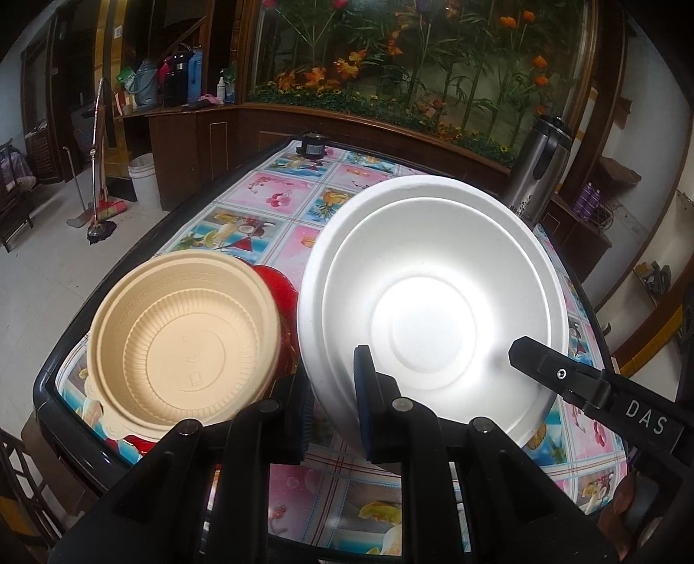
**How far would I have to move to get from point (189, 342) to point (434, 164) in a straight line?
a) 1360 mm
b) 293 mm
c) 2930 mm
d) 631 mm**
a

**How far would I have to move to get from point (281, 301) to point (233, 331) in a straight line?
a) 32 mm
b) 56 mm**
b

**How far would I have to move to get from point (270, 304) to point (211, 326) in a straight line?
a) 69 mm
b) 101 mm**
a

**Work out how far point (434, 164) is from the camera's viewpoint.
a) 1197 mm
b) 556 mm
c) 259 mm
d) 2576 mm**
a

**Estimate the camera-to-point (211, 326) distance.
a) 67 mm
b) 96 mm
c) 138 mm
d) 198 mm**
d

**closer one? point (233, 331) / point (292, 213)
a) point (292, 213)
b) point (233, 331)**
b

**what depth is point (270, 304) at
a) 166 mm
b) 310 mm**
a

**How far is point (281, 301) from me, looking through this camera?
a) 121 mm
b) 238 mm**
b

